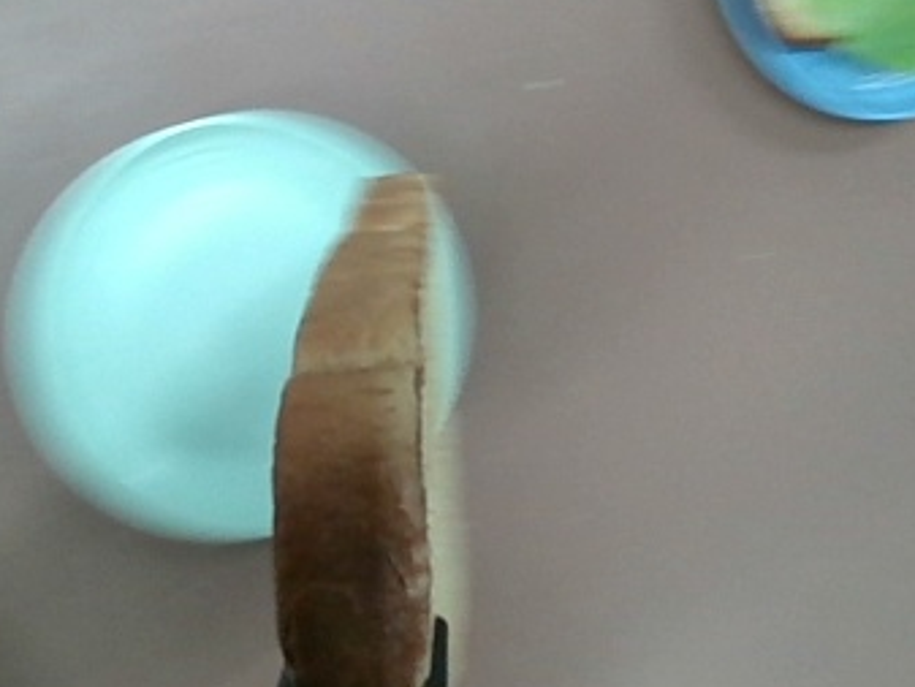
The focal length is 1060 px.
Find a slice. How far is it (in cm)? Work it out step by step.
Pixel: (359, 471)
Edge pixels: (275, 462), (427, 462)
Span in the image = 427 - 275 = 152 px
True span ~ 1.9 cm
Distance from the camera = focal length * true span / span in the image = 1060 * 1.9 / 152 = 13.2 cm
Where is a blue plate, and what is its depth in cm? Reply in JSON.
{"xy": [834, 85], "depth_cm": 54.9}
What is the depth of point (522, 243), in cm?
54.6
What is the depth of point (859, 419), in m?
0.608
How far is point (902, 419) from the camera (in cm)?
61.5
